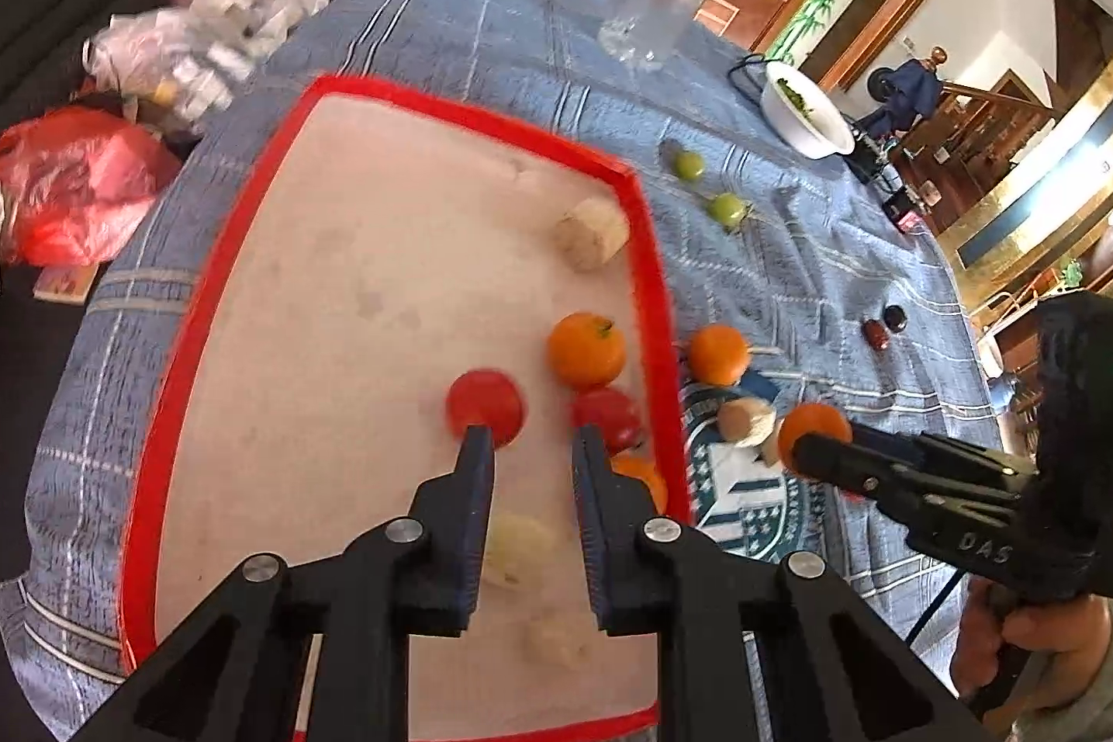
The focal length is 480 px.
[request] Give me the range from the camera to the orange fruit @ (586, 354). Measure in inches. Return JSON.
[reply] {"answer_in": 8.1}
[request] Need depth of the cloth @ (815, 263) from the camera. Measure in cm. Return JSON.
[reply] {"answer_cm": 35.7}
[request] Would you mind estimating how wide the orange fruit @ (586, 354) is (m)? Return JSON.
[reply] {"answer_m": 0.035}
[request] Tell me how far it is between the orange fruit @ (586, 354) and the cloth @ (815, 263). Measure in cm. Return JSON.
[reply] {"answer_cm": 27.4}
